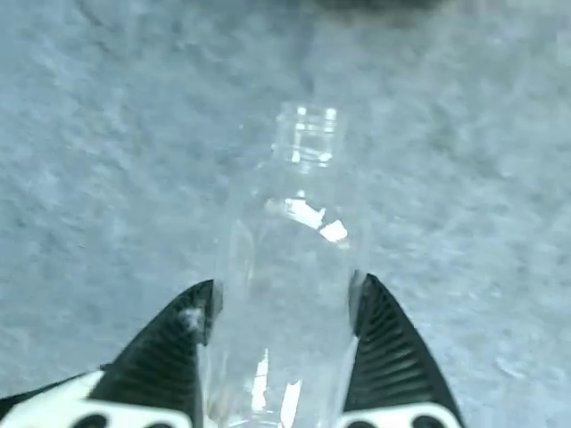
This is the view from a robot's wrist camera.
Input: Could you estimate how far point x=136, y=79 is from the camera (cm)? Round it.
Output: Estimated at 15 centimeters.
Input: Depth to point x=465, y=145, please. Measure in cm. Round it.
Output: It's about 17 centimeters away.
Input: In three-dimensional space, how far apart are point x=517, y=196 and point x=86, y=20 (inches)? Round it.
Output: 7 inches
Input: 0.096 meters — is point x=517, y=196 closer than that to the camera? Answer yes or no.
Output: no
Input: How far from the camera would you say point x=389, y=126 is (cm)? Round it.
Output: Somewhere near 16 centimeters.
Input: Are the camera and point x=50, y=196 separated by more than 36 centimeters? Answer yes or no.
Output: no
